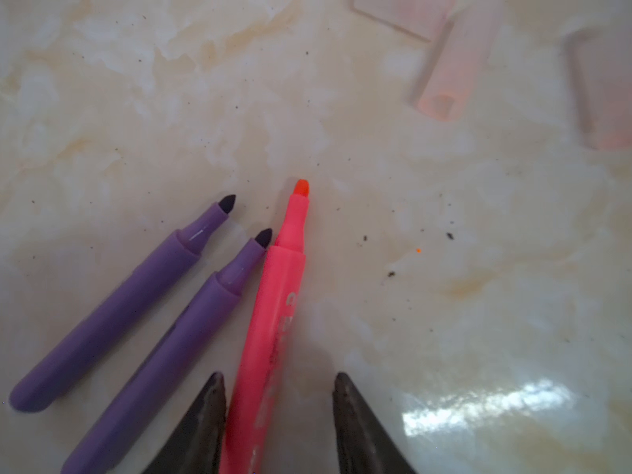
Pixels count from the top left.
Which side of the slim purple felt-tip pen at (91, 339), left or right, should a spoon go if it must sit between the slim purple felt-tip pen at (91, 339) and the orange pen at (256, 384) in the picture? Right.
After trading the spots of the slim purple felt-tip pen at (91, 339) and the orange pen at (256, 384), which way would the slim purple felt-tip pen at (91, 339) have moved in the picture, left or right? Right.
